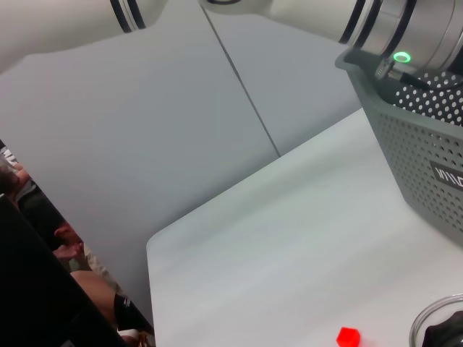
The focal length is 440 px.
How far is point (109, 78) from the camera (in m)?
0.719
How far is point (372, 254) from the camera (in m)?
0.485
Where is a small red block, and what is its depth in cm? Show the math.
Position in the image: (349, 336)
Endpoints: (338, 337), (359, 337)
Apparent span = 359 - 338 = 21 px
Physical span ≈ 1.9 cm
Distance from the camera = focal length · physical span / apparent span = 440 · 1.9 / 21 = 39.8 cm
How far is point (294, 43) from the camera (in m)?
0.787
